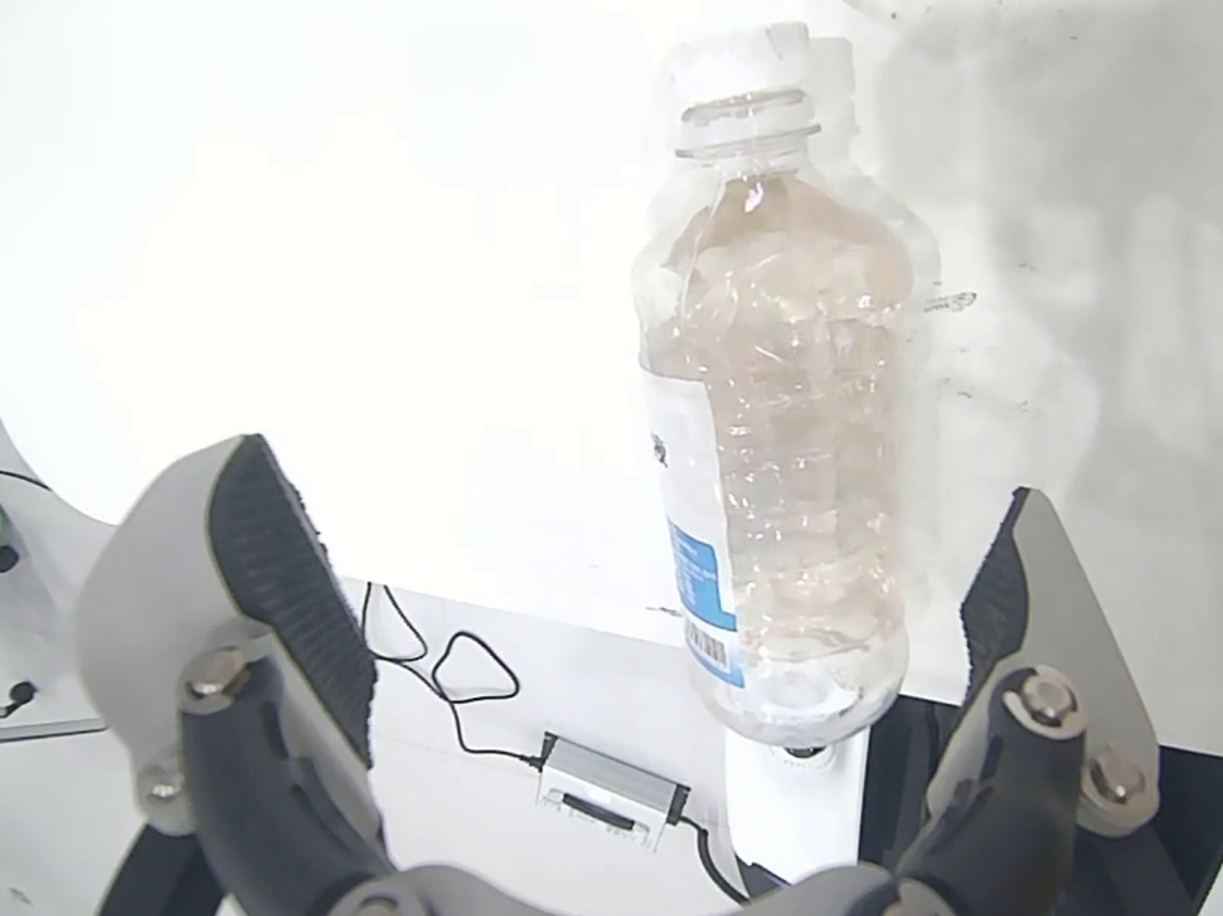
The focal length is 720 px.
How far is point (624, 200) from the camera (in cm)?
20.5
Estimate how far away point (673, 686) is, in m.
1.216
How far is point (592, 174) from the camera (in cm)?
20.4
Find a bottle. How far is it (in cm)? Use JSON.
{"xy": [772, 286], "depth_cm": 15.3}
